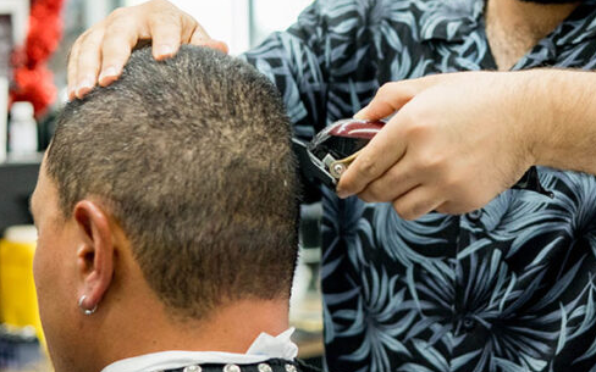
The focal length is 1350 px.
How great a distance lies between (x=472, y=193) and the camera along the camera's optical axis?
48.6 inches

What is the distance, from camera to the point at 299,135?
5.66 feet

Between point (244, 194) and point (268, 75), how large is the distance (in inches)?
14.3

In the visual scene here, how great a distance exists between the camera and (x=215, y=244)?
4.38ft

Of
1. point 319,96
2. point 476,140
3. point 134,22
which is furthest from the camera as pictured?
point 319,96

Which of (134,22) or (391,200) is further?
(134,22)

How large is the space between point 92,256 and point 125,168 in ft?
0.30

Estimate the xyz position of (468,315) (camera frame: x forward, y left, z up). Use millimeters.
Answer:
(1573, -199, -151)

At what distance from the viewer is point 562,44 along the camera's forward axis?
62.5 inches

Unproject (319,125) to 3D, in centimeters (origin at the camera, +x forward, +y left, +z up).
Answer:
(178, -3, 8)

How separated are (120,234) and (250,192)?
133 mm

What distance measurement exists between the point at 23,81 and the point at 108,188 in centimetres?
194

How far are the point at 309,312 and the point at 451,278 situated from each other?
1.76 meters

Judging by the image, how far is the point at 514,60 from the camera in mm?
1647

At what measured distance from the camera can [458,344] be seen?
1577 mm

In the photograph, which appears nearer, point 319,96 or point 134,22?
point 134,22

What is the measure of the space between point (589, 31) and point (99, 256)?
2.11ft

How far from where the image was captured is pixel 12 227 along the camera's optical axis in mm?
3210

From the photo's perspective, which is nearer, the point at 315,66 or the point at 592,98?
the point at 592,98

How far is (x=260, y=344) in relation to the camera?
1397mm

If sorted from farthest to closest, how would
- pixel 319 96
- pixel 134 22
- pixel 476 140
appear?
pixel 319 96, pixel 134 22, pixel 476 140

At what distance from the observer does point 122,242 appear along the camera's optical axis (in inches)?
52.2

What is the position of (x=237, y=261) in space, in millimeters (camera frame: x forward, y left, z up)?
(1352, 59, -75)
